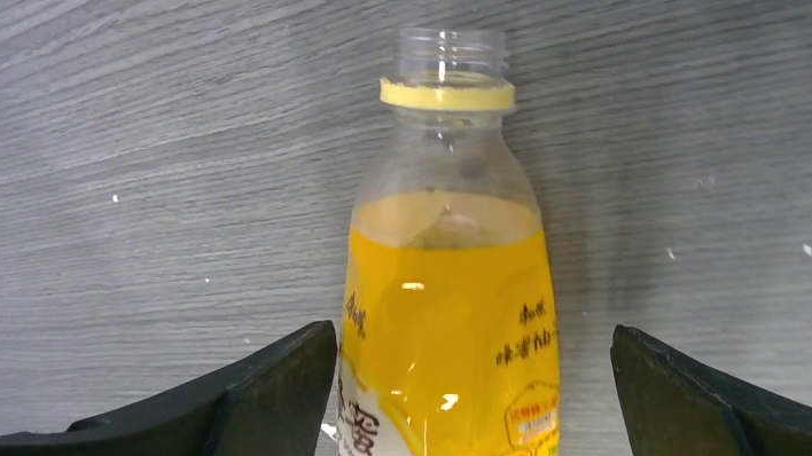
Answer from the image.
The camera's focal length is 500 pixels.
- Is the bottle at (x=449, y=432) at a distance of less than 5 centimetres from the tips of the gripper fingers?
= Yes
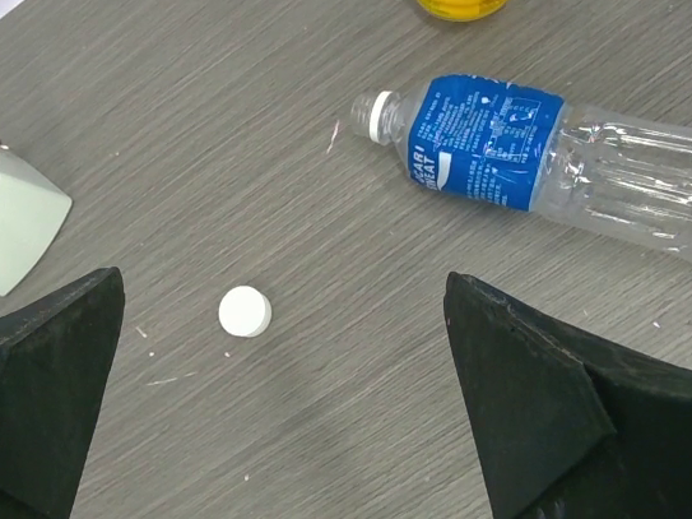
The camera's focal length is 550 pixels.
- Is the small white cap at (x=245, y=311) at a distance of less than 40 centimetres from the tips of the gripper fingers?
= Yes
